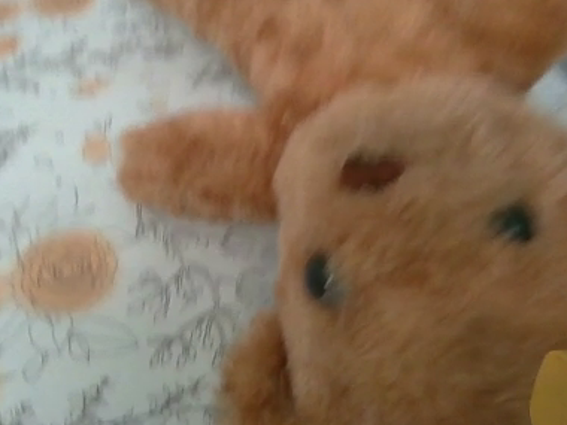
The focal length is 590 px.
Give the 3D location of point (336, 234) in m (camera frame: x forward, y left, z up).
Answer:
(0.149, -0.013, -0.005)

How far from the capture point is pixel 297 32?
22.5 cm

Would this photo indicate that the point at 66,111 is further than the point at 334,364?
Yes

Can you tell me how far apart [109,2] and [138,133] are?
15.8cm

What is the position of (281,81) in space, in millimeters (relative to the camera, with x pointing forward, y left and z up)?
(223, 1, 50)

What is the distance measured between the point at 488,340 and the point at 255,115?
0.127 metres

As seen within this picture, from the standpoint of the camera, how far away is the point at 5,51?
0.312 m

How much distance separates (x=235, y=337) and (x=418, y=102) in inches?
4.20

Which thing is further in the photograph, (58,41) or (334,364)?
(58,41)

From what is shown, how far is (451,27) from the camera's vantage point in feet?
0.661

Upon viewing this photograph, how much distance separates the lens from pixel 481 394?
13.3 centimetres

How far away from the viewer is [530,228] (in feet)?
0.469

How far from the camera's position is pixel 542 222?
5.72 inches

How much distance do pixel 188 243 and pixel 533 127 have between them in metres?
0.134

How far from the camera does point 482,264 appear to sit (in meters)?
0.139

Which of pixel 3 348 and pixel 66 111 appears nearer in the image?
pixel 3 348

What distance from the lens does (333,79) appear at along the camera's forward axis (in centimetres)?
20.8
